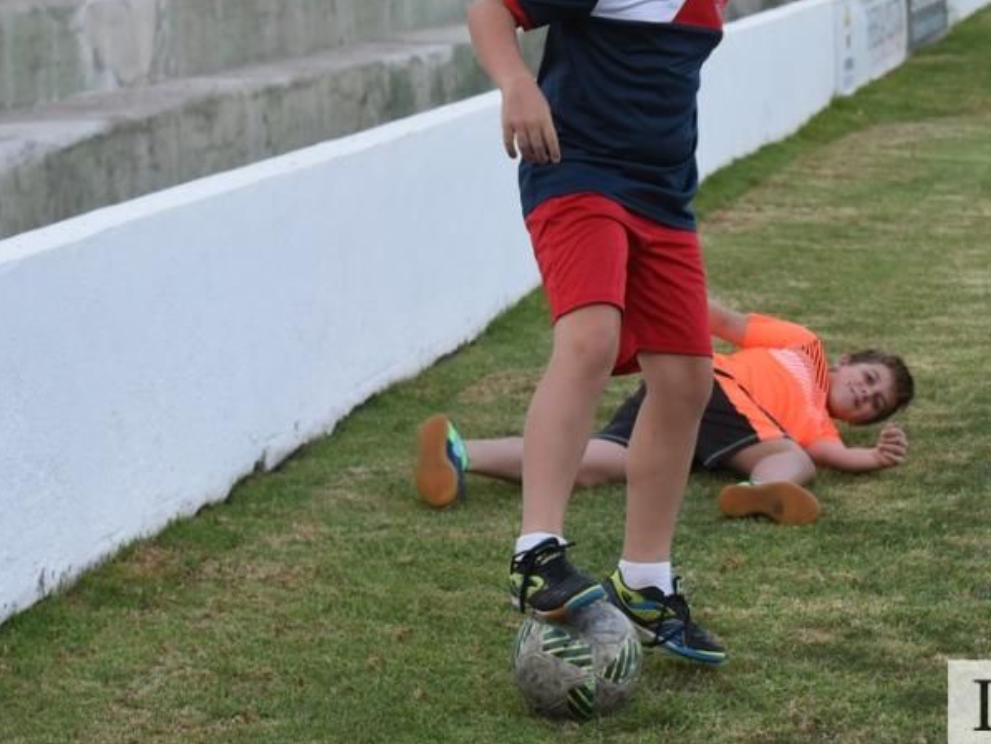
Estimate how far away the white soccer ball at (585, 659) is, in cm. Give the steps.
Endpoints: (512, 659), (642, 659)
Real span: about 25.3 cm
Span in pixels = 642 - 512 = 130 px
Focal length: about 2250 px
Depth = focal length * real span / span in pixels = 2250 * 25.3 / 130 = 437.9 cm
